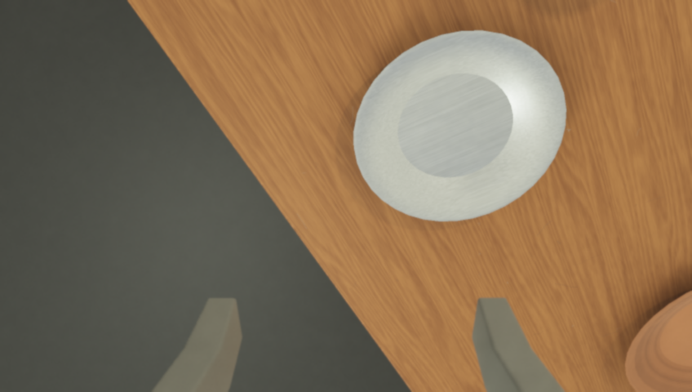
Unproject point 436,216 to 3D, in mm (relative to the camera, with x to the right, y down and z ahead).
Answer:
(76, 17, 433)

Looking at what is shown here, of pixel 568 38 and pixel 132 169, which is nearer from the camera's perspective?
pixel 568 38

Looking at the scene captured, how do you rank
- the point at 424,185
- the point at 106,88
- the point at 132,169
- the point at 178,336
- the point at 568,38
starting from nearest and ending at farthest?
the point at 568,38 → the point at 424,185 → the point at 106,88 → the point at 132,169 → the point at 178,336

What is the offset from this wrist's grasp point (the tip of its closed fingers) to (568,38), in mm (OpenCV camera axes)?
(155, -151, 210)

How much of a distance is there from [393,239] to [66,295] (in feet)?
3.859

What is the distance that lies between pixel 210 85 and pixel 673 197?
0.399 metres

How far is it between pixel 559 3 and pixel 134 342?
4.647ft

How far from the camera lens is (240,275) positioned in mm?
1311

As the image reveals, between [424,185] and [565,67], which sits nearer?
[565,67]

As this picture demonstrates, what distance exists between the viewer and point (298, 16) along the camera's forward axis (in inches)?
13.98

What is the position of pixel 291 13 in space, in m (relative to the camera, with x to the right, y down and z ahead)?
(-0.037, -0.125, 0.354)

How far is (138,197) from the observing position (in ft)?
3.837

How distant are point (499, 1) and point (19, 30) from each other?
0.946 m

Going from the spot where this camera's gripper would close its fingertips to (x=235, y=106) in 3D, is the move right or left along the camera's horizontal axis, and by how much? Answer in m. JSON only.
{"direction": "left", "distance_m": 0.086}

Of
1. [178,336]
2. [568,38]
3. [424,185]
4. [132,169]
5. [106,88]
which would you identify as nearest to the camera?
[568,38]

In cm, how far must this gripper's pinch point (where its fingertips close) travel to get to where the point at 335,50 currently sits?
25.4

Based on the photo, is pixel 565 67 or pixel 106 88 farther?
pixel 106 88

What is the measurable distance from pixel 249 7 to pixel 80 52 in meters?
0.784

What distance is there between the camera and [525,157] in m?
0.409

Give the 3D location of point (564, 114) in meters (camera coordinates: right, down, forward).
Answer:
(0.162, -0.060, 0.383)

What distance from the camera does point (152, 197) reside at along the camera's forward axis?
1.171m

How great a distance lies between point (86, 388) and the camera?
154.6 centimetres

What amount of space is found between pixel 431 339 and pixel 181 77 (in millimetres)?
735

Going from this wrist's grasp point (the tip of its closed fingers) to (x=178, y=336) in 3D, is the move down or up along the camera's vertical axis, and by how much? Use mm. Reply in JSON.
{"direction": "down", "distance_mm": 352}

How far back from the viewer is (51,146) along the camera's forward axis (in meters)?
1.091

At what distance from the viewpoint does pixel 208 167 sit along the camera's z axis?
44.56 inches

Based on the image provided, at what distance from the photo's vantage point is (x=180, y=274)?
4.277 feet
